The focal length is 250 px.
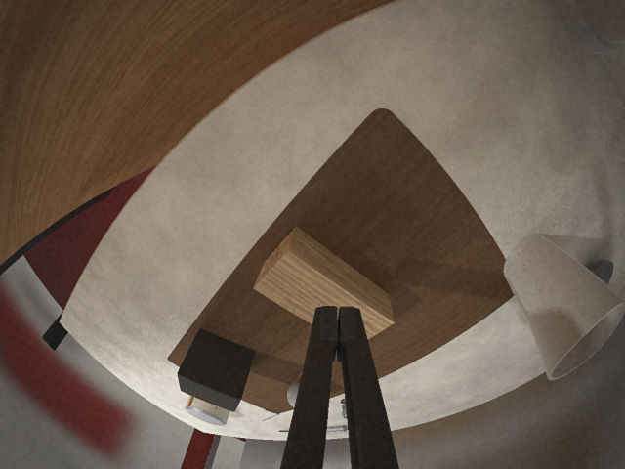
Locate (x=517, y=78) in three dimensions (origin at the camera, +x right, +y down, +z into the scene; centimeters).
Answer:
(12.8, -9.8, 9.3)

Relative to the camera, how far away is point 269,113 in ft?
0.415

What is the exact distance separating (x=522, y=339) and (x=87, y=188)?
103.0 cm

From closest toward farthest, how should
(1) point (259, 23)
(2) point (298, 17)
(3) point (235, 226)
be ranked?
(3) point (235, 226), (1) point (259, 23), (2) point (298, 17)

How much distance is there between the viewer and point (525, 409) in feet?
1.086

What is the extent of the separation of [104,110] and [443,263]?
22.74 inches

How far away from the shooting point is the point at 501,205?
0.447 feet

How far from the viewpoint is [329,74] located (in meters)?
0.113

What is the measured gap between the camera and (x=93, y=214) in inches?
51.08

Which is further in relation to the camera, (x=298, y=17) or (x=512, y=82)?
(x=298, y=17)

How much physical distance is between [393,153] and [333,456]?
0.821 metres

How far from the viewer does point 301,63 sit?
4.35 inches

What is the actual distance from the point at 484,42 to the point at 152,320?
0.403 meters

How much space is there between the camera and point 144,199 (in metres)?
0.162

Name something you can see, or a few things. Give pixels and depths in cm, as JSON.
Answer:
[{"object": "cup", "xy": [560, 304], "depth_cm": 8.8}, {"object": "block", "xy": [320, 283], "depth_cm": 14.4}, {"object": "can", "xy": [206, 411], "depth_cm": 32.5}, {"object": "screwdriver", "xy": [333, 429], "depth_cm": 35.0}]

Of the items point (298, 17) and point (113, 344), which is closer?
point (113, 344)

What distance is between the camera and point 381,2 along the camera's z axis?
548 mm

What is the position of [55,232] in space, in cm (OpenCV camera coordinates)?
(-256.2, -2.4, 147.2)
